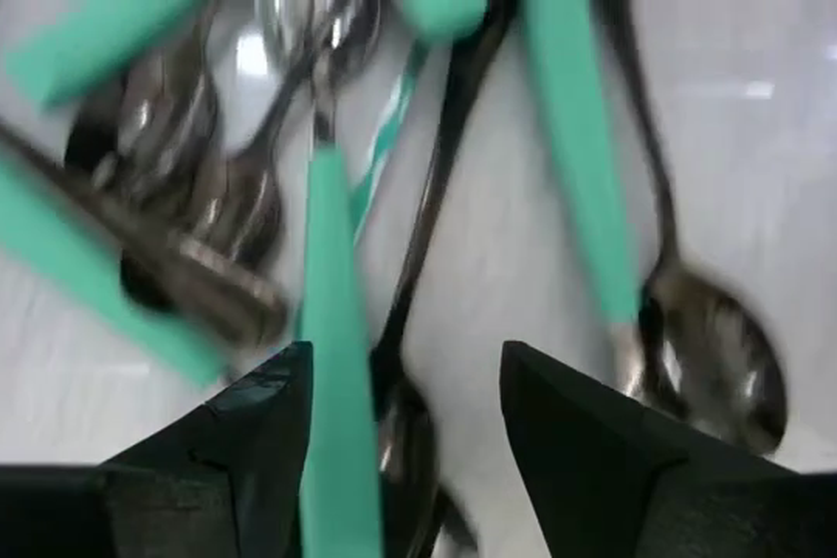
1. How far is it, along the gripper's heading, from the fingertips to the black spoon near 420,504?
8 millimetres
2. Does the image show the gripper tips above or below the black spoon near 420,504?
above
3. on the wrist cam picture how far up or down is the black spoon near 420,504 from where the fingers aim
45 millimetres down
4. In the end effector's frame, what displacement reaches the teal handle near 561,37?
50 millimetres to the right, 73 millimetres up, 67 millimetres forward
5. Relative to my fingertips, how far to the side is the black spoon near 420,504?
7 millimetres to the right
